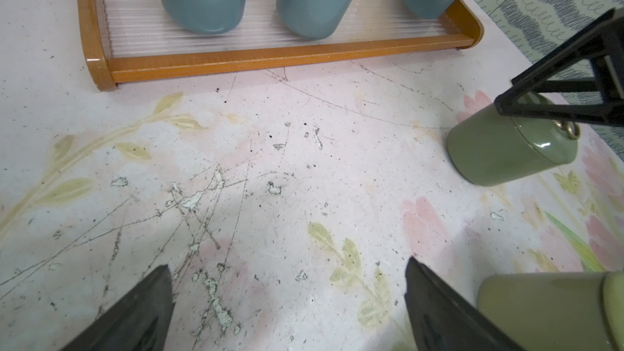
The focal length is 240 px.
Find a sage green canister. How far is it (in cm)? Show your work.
Pixel: (500, 148)
Edges: (506, 116), (524, 176)
Span in the image = sqrt((524 - 506)**2 + (176 - 116)**2) = 63 px
True span ~ 6.1 cm
Distance from the camera = focal length * true span / span in the image = 240 * 6.1 / 63 = 23.2 cm
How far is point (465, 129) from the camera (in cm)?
26.4
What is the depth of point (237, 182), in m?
0.196
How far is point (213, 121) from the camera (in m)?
0.211
